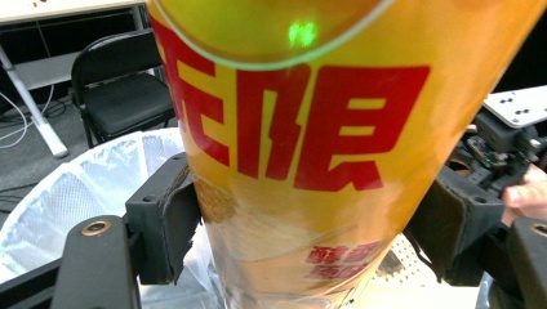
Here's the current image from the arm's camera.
The distance between the lens and the spot at (516, 187) is 28.0cm.
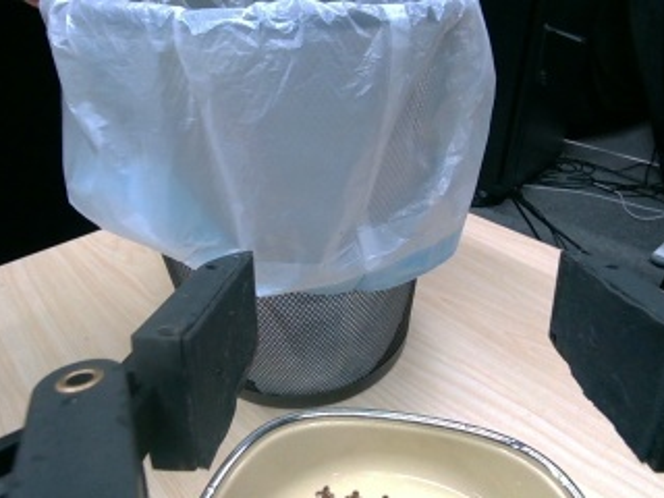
The distance between the lens and the spot at (586, 183) is 206.0cm.
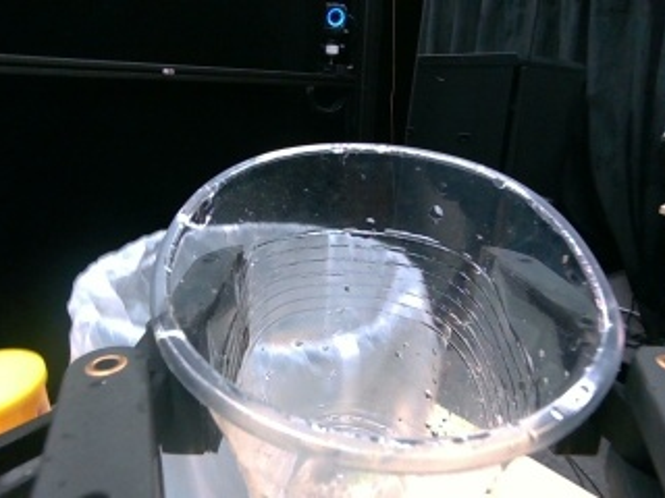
The distance between the lens and the spot at (539, 144) is 170.9cm.
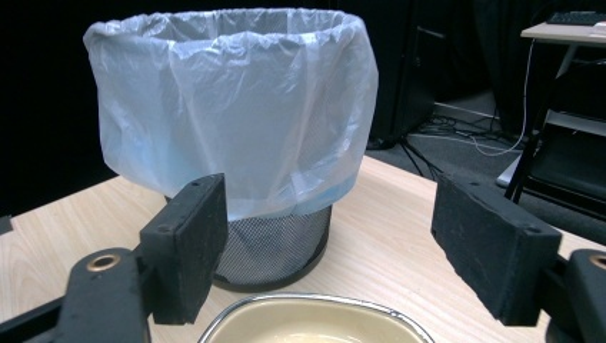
The distance between the lens and the spot at (458, 15) is 191.6cm.
